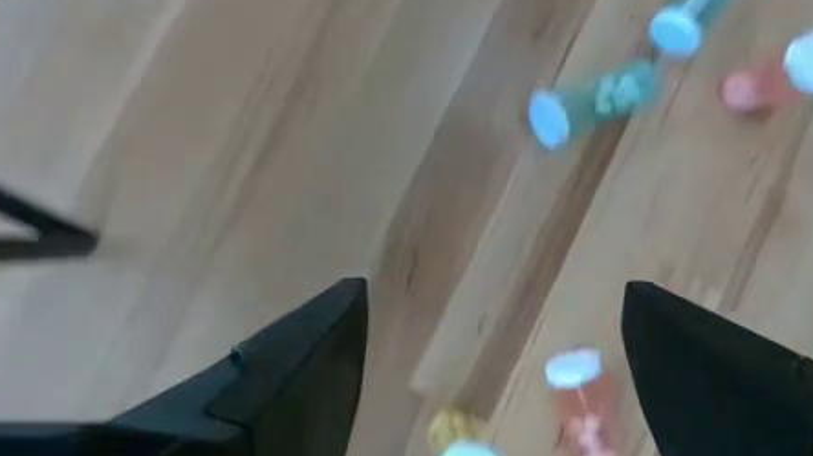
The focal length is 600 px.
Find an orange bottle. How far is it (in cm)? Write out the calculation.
Location: (581, 383)
Edges: (562, 428), (612, 413)
Size in pixels = √((612 - 562)² + (428 - 413)²) = 52 px
Physical size ≈ 2.6 cm
Depth = focal length · physical size / size in pixels = 600 · 2.6 / 52 = 30.0 cm
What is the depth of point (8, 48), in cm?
26.6
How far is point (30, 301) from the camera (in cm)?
26.3
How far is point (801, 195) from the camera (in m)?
0.321
